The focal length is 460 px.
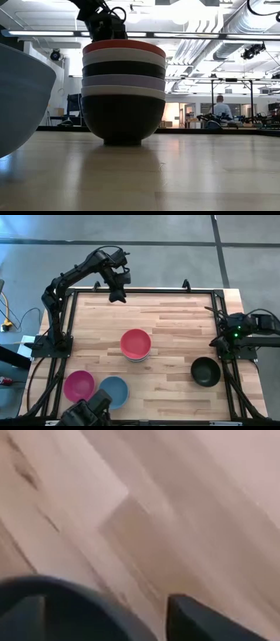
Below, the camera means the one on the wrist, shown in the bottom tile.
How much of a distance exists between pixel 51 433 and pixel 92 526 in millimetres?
76

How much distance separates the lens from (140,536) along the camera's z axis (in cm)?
29.0

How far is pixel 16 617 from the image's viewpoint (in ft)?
0.291

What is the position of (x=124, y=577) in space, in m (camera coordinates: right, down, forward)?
(-0.011, 0.026, 0.293)

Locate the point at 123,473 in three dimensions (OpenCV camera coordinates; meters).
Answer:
(-0.012, -0.040, 0.298)

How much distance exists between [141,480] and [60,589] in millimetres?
90

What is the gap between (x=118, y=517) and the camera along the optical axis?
297 mm

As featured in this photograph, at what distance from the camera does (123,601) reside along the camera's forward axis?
29.2 centimetres

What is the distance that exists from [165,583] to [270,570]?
0.195 ft

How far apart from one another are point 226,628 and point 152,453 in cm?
21.3

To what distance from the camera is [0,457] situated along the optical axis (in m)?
0.345

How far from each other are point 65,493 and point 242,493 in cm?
11.8

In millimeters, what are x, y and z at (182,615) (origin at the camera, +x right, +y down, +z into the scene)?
(8, 16, 96)

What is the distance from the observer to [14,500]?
0.337 meters

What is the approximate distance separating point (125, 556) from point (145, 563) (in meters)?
0.014

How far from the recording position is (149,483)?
0.289 meters

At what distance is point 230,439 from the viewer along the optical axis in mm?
269

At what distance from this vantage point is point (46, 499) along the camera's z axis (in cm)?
32.4
